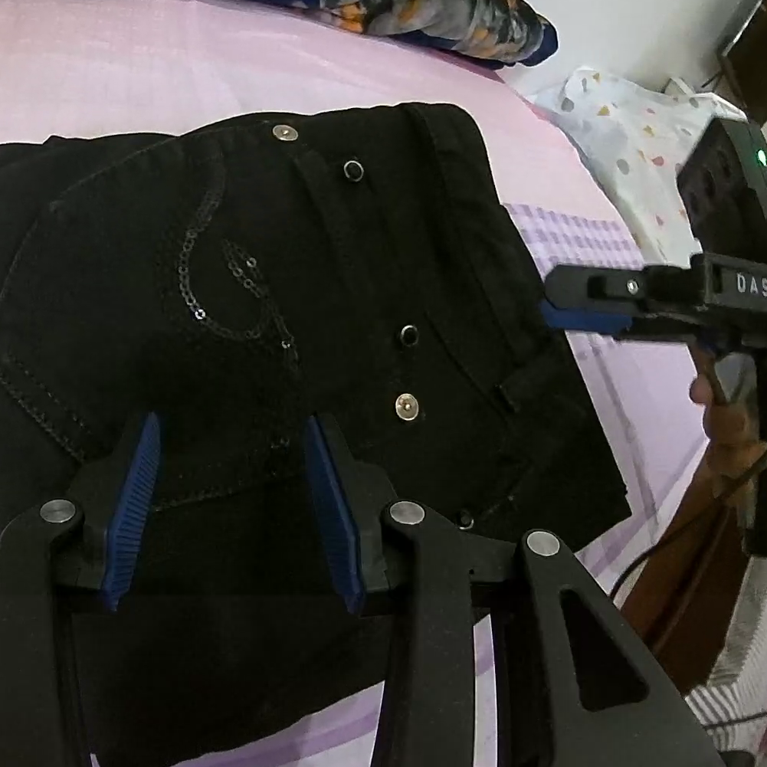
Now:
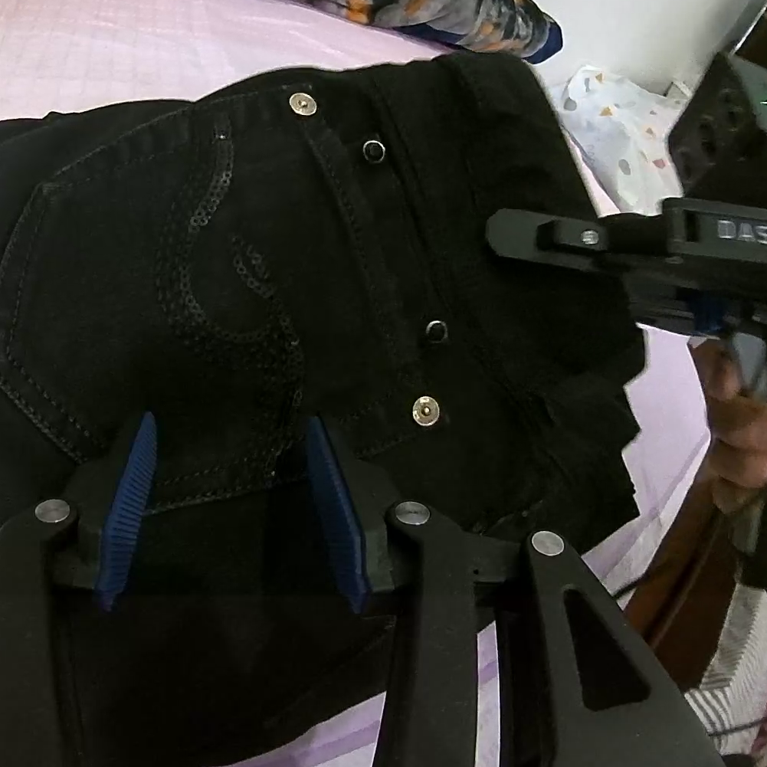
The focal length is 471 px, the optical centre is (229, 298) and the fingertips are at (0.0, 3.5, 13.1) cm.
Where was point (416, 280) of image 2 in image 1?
[393, 287]
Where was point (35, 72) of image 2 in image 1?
[34, 96]
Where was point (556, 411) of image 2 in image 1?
[520, 405]
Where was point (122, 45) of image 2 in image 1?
[117, 66]
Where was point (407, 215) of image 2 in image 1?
[383, 228]
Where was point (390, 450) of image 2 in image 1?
[380, 445]
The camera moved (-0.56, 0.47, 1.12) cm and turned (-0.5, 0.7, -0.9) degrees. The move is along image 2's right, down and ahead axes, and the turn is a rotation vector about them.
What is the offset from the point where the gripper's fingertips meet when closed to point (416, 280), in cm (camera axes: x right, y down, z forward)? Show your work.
Same point in image 1: (393, 287)
Lens distortion: too large to triangulate
Depth ≈ 14.0 cm
Right of the camera ≈ 5.9 cm
Down from the camera ≈ -0.6 cm
From the fingertips = (right, down, depth) - fingertips = (5.9, -0.6, 14.0) - (0.0, 3.5, 13.1) = (5.9, -4.1, 0.9) cm
Between the fingers? no
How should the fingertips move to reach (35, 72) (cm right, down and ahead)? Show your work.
Same point in image 1: (34, 96)
Lens distortion: too large to triangulate
Depth ≈ 22.4 cm
Right of the camera ≈ -10.7 cm
Down from the camera ≈ -12.6 cm
From the fingertips = (right, down, depth) - fingertips = (-10.7, -12.6, 22.4) - (0.0, 3.5, 13.1) = (-10.7, -16.1, 9.3) cm
Between the fingers? no
